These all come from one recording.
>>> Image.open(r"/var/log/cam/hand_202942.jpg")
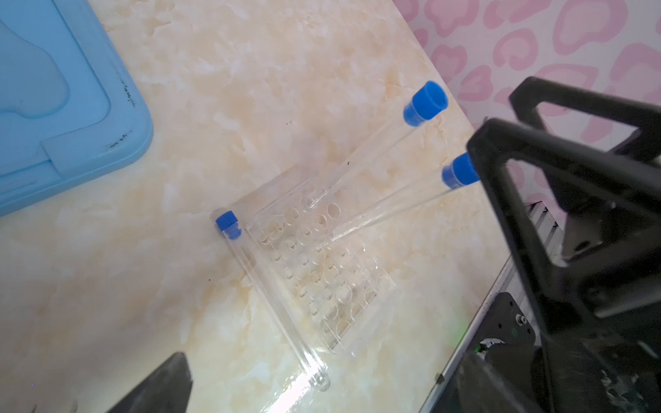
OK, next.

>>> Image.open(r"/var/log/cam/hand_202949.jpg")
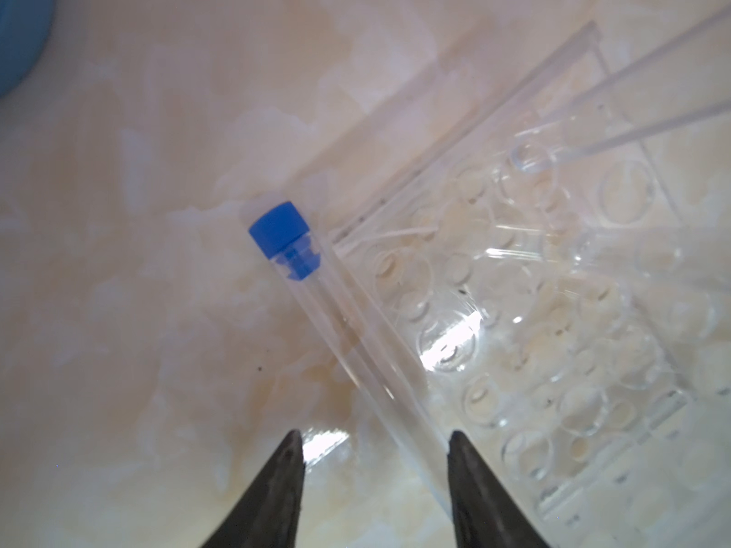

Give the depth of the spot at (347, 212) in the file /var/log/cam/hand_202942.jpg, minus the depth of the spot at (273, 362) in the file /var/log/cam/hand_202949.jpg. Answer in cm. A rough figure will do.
20cm

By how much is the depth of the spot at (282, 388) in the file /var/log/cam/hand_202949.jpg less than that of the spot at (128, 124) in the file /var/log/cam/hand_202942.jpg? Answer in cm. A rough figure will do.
10cm

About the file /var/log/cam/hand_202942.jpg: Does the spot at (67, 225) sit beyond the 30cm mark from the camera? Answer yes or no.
no

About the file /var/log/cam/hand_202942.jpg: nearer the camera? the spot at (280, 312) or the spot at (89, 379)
the spot at (89, 379)

